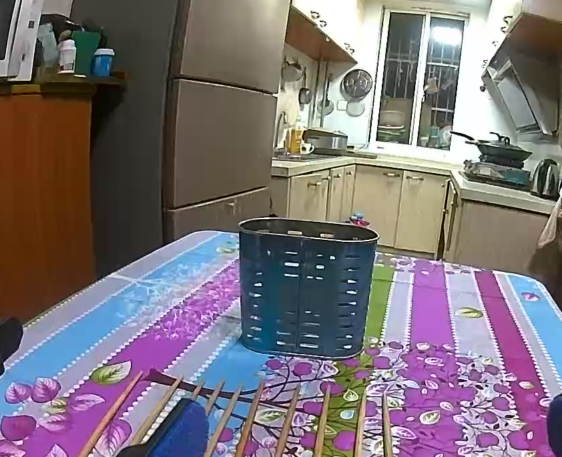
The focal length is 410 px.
**Relative to the camera, is pixel (470, 89) nearer than pixel (229, 228)? (Y/N)**
N.

**What's the range from the camera to pixel (233, 162)?**
1.33 m.

**Distance from camera: which is greater, pixel (272, 129) or pixel (486, 37)?**
Pixel (486, 37).

**From the viewpoint of this shot, is pixel (231, 77) under 2.9 m away? (Y/N)**
Y.

**Give me the depth of pixel (477, 94).**
3.27 m.

